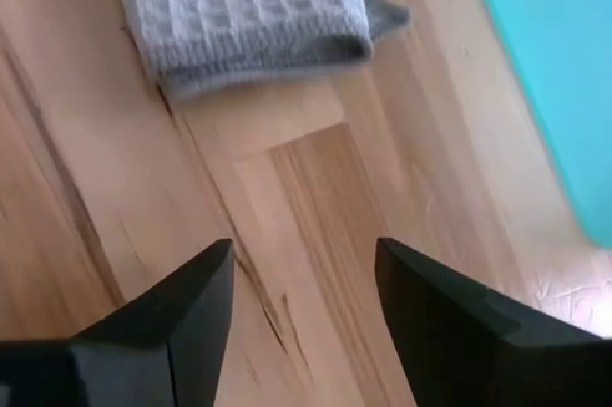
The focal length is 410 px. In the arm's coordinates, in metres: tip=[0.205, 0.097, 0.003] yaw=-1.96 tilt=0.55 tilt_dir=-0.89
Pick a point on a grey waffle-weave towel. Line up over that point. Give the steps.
Grey waffle-weave towel: pixel (234, 21)
Going straight down, the gripper lands at: (287, 252)
Error right in the picture: about -0.020 m
Error up in the picture: about 0.069 m
Picture right, in the arm's axes = (cos(yaw), sin(yaw)) = (cos(-1.96), sin(-1.96)) = (-0.379, -0.925)
Picture up, in the arm's axes = (-sin(yaw), cos(yaw)) = (0.925, -0.379)
Move = error right * picture right + error up * picture up = -0.020 * (-0.379, -0.925) + 0.069 * (0.925, -0.379) = (0.071, -0.008) m
New position = tip + move = (0.205, 0.097) + (0.071, -0.008) = (0.276, 0.089) m
Length of the move = sqrt(0.071^2 + (-0.008)^2) = 0.071 m
Lined up before the move (within 0.02 m)? 0.071 >= 0.02, so no
